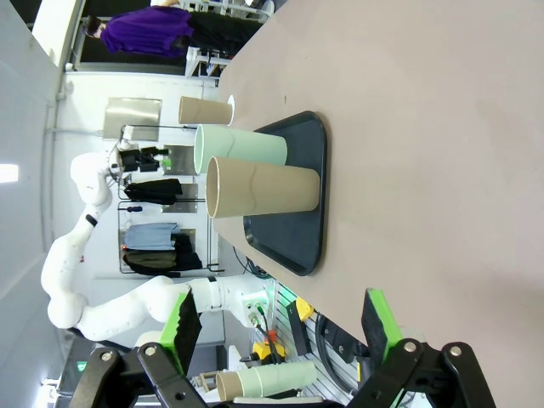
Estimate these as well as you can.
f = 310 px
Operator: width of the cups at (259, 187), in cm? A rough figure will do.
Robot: 7 cm
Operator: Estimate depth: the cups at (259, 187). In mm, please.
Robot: 404 mm
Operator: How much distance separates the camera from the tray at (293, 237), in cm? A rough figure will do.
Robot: 53 cm
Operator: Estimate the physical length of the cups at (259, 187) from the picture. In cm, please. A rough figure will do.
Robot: 17 cm
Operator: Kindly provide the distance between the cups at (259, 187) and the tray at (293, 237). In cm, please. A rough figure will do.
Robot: 16 cm
